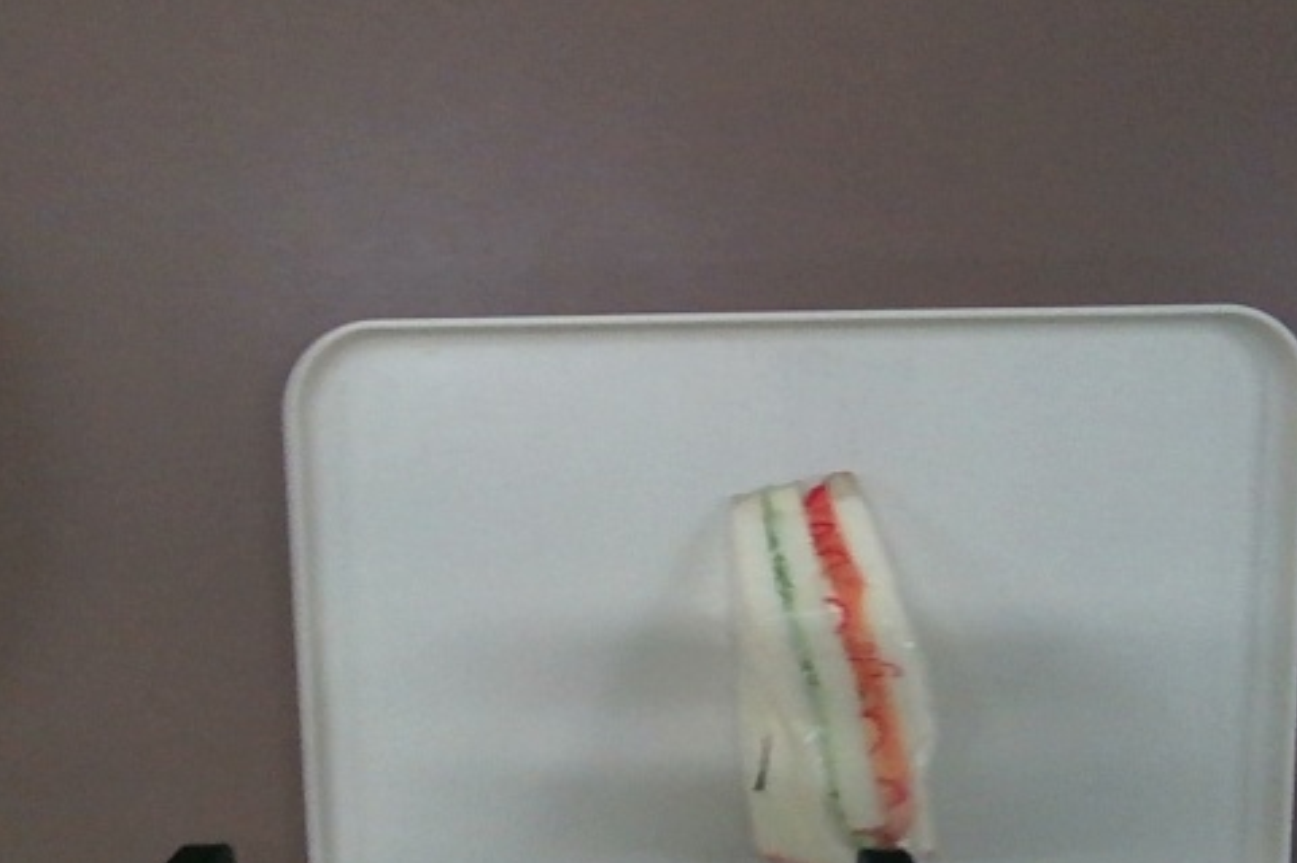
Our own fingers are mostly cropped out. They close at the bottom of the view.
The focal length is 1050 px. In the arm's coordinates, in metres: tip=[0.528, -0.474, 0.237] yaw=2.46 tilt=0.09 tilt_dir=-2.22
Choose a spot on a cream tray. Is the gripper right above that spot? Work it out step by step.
Cream tray: at (492, 567)
Spot straight below the gripper: (600, 617)
Error right in the image ≈ -0.041 m
Error up in the image ≈ 0.020 m
Image right, in the arm's axes = (cos(yaw), sin(yaw)) = (cos(2.46), sin(2.46)) = (-0.777, 0.630)
Image up, in the arm's axes = (-sin(yaw), cos(yaw)) = (-0.630, -0.777)
Move = error right × image right + error up × image up = -0.041 × (-0.777, 0.630) + 0.020 × (-0.630, -0.777) = (0.019, -0.041) m
Target = tip + move = (0.528, -0.474) + (0.019, -0.041) = (0.547, -0.515) m
Length of the move = √(0.019² + (-0.041)²) = 0.045 m
Lined up (within 0.02 m)? 0.045 ≥ 0.02, so no
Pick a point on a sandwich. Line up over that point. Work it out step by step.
Sandwich: at (839, 675)
Spot straight below the gripper: (600, 617)
Error right in the image ≈ 0.088 m
Error up in the image ≈ -0.019 m
Image right, in the arm's axes = (cos(yaw), sin(yaw)) = (cos(2.46), sin(2.46)) = (-0.777, 0.630)
Image up, in the arm's axes = (-sin(yaw), cos(yaw)) = (-0.630, -0.777)
Move = error right × image right + error up × image up = 0.088 × (-0.777, 0.630) + (-0.019) × (-0.630, -0.777) = (-0.056, 0.070) m
Target = tip + move = (0.528, -0.474) + (-0.056, 0.070) = (0.472, -0.404) m
Length of the move = √((-0.056)² + 0.070²) = 0.090 m
Lined up before moving (within 0.02 m)? 0.090 ≥ 0.02, so no
